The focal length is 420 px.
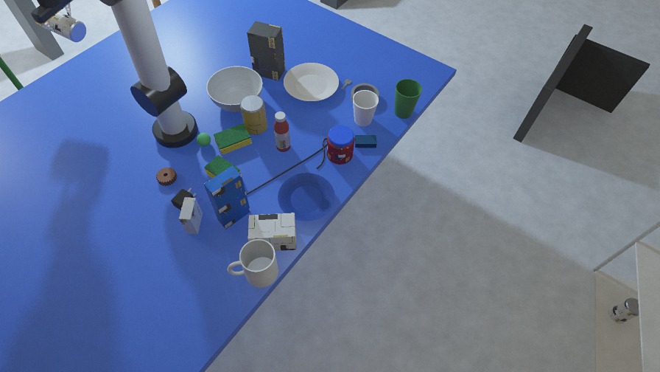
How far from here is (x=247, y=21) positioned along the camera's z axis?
1699 mm

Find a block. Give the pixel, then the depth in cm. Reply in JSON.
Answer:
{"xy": [365, 141], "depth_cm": 134.1}

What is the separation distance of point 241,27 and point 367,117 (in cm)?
69.7

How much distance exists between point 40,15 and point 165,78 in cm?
42.7

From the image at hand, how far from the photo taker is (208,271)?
3.641 feet

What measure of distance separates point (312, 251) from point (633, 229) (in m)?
1.471

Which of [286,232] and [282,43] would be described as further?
[282,43]

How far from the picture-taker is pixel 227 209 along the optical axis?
111.6 cm

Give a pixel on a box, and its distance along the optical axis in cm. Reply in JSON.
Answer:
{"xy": [227, 196], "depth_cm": 108.1}

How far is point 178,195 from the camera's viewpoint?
1190mm

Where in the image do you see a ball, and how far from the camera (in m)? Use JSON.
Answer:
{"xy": [203, 139], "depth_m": 1.306}

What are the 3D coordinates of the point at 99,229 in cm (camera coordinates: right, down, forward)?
(-63.5, 12.1, 116.9)

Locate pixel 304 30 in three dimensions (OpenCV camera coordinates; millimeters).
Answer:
(-100, -613, 1673)

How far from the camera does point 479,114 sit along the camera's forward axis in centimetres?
231.6

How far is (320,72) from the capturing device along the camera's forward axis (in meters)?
1.527

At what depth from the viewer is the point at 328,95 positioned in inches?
57.01

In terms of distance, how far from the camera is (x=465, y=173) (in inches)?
82.39

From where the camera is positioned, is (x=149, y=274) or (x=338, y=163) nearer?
(x=149, y=274)

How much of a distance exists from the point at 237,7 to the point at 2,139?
0.969m

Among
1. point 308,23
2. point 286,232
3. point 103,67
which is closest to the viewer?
point 286,232
